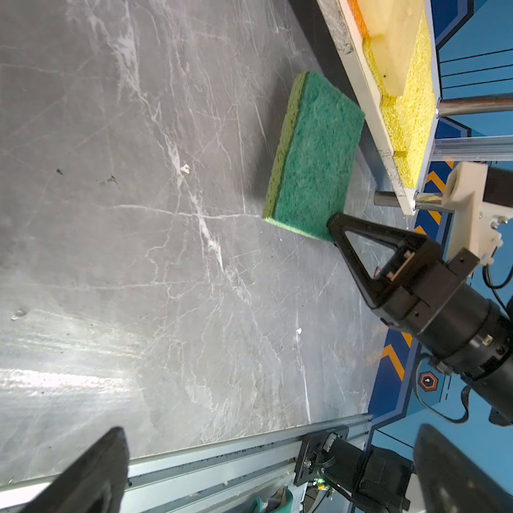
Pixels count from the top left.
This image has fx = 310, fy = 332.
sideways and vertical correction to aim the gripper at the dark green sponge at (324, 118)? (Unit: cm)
right by 4.7 cm, up by 7.8 cm
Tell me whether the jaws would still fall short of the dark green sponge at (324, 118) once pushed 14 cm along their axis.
yes
